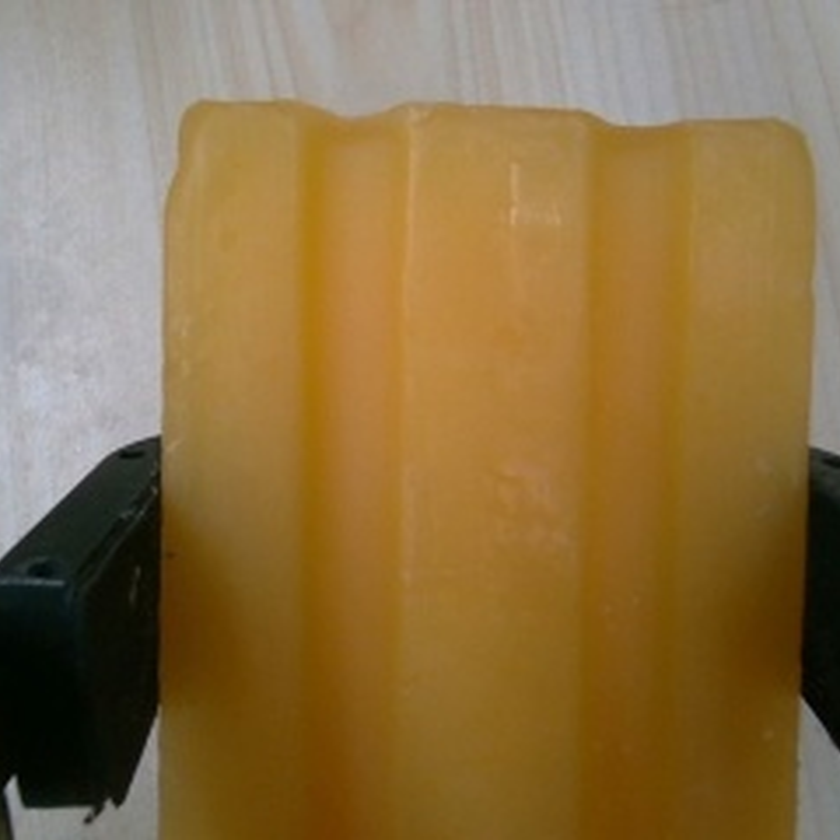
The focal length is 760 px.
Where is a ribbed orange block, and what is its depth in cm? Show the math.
Position in the image: (491, 292)
Opposite edges: (166, 472), (803, 472)
Size in pixels = 803 - 166 = 637 px
Real size ≈ 6.5 cm
Distance from the camera = focal length · real size / size in pixels = 760 · 6.5 / 637 = 7.8 cm
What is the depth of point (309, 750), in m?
0.076
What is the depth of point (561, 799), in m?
0.075
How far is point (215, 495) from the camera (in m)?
0.077
